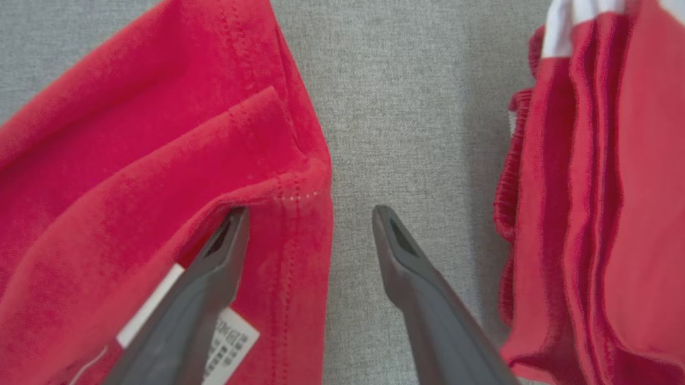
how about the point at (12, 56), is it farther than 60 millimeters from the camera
yes
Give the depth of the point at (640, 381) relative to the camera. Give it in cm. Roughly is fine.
10 centimeters
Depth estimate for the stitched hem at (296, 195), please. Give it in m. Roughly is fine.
0.10 meters
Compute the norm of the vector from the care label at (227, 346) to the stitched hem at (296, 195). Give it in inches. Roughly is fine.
2 inches
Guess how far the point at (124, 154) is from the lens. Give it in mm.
99 millimeters
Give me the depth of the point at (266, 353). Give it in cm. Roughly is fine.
10 centimeters
